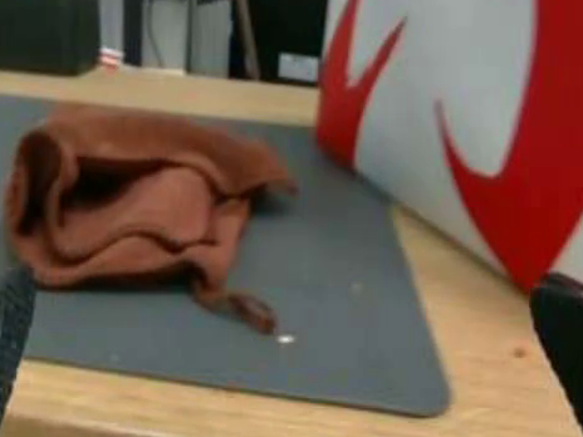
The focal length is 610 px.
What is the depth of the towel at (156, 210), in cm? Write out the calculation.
Physical span ≈ 12.1 cm
Opposite edges: (9, 181), (245, 229)
Span in the image = √((245 - 9)² + (229 - 181)²) = 241 px
Distance from the camera = focal length · physical span / span in the image = 610 · 12.1 / 241 = 30.6 cm
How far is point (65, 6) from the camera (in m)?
0.739
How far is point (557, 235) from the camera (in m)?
0.309
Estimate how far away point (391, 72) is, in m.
0.427
